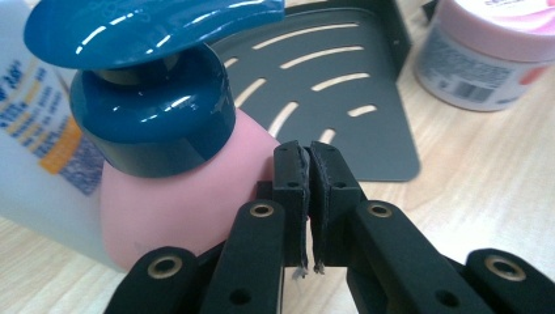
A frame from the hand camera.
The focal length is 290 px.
Say which is nearer to the lens: point (77, 246) or point (394, 217).
Point (394, 217)
From where this photo was taken, how far away is the pink pump bottle at (189, 190)?
Roughly 8.6 centimeters
For this photo, is point (101, 244) or point (211, 220) closer to the camera?
Point (211, 220)
the depth at point (296, 186)?
Roughly 8.2 centimeters
For the log: distance between the pink pump bottle at (189, 190) and point (296, 186)?
Roughly 3.3 centimeters
